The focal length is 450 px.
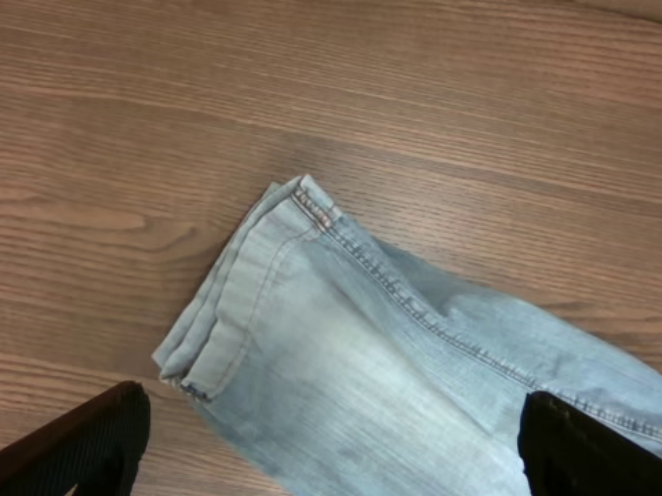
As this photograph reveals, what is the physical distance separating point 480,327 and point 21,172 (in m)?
0.38

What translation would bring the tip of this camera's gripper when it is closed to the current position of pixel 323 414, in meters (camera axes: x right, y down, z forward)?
(-0.006, 0.095, 0.252)

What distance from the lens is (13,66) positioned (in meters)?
0.35

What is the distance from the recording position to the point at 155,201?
353 mm

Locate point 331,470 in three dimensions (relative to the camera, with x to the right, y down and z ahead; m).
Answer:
(0.001, 0.175, 0.350)

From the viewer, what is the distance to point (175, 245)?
35.3 centimetres

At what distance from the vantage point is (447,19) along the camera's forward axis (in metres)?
0.38

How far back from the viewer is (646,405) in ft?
1.18

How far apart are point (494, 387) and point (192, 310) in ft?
0.81

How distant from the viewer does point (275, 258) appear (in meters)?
0.35

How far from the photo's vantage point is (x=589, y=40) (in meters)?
0.38

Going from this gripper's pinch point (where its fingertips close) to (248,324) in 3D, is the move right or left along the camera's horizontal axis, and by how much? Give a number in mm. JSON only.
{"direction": "left", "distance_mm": 64}

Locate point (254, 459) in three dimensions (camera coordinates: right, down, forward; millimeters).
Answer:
(-60, 166, 350)

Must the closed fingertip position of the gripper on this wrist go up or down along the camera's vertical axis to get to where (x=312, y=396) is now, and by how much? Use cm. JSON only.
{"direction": "down", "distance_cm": 8.1}

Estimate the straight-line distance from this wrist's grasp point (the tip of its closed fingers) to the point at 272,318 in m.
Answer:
0.26

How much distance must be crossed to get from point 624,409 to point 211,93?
42.2cm

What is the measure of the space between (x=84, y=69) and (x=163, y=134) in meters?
0.08

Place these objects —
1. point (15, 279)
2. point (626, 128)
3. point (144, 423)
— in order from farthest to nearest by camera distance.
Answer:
point (626, 128)
point (15, 279)
point (144, 423)

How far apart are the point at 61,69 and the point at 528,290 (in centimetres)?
41.7

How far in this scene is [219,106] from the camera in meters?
0.36

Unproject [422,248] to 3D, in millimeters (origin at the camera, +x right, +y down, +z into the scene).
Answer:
(75, 1, 367)

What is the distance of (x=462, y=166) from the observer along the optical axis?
14.64 inches

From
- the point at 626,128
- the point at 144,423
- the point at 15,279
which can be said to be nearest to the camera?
the point at 144,423

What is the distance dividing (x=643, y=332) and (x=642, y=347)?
1.3cm

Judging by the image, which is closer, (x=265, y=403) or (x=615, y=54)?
(x=265, y=403)

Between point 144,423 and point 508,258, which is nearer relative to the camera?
point 144,423
